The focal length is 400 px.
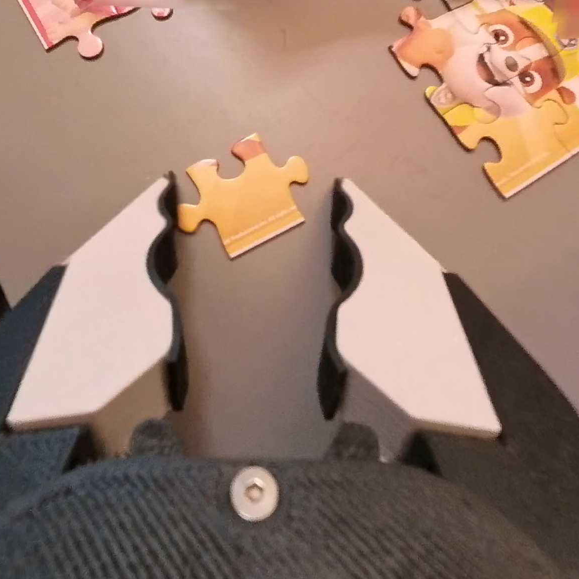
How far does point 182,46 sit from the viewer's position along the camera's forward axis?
0.149 m

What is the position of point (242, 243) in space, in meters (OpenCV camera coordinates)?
(-0.018, -0.019, 0.149)

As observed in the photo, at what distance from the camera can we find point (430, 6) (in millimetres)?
159

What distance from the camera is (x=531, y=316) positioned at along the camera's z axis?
0.158 meters

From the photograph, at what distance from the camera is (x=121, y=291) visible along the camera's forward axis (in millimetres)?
83

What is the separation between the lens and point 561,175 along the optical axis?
0.528ft

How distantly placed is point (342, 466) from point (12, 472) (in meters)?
0.045

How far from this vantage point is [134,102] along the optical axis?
0.146 metres

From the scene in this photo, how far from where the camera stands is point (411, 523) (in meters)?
0.055

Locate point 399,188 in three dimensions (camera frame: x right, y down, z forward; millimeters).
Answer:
(42, -41, 155)

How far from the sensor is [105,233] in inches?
3.84

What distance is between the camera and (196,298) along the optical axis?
0.147 metres

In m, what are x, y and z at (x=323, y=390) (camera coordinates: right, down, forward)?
(0.009, 0.028, 0.127)

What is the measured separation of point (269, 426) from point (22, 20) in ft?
0.621
